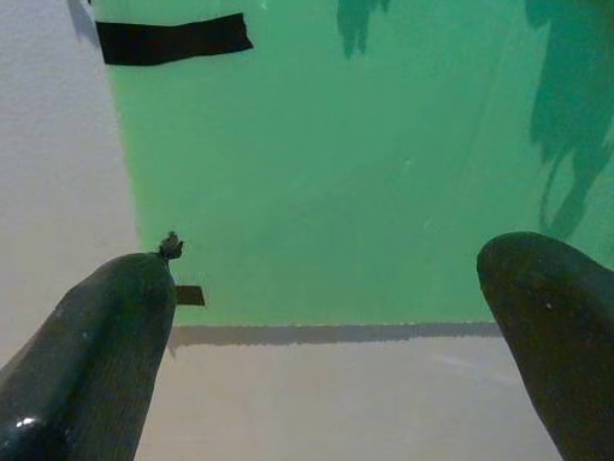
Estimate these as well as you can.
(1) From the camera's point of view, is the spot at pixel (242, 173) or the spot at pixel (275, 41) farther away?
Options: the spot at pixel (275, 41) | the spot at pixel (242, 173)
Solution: the spot at pixel (242, 173)
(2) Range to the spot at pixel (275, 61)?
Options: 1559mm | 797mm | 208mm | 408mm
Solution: 208mm
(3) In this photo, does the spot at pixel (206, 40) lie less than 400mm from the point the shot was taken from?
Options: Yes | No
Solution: Yes
